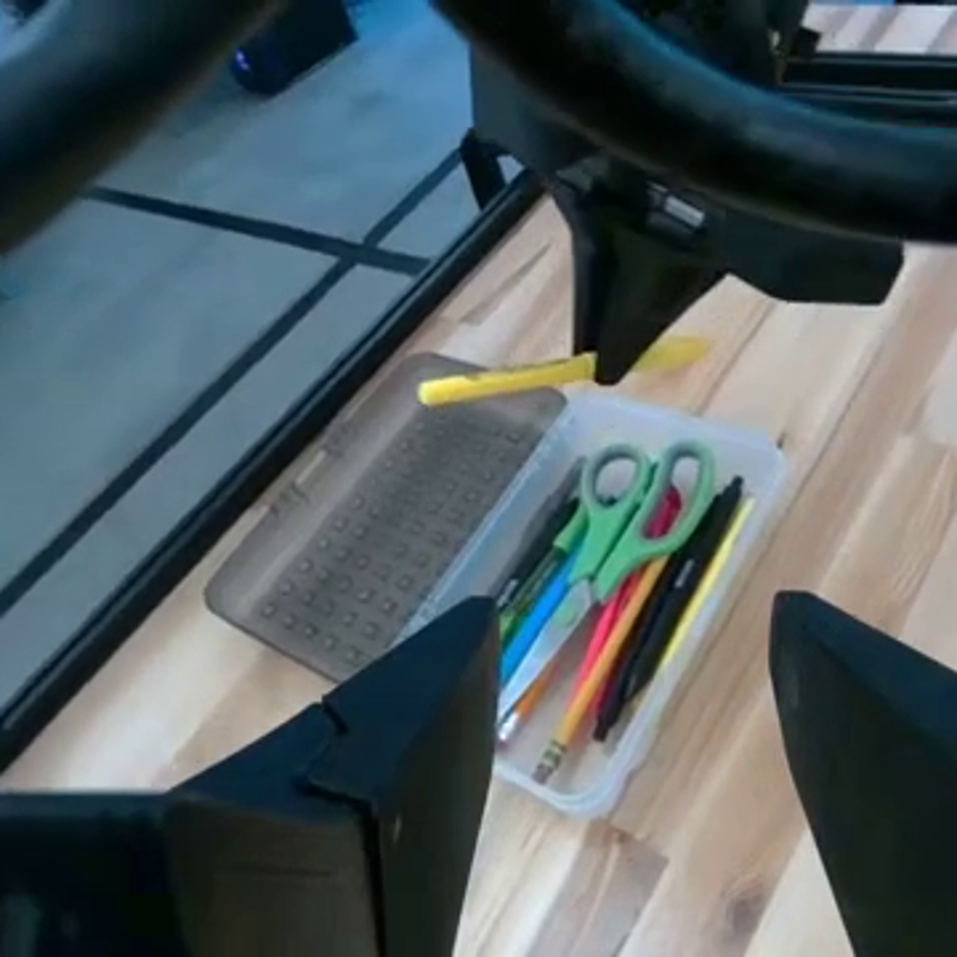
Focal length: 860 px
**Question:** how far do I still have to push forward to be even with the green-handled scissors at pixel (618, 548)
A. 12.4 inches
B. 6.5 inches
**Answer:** A. 12.4 inches

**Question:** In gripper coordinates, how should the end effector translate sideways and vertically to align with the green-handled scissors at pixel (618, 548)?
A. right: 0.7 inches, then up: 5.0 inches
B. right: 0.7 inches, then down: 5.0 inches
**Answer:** B. right: 0.7 inches, then down: 5.0 inches

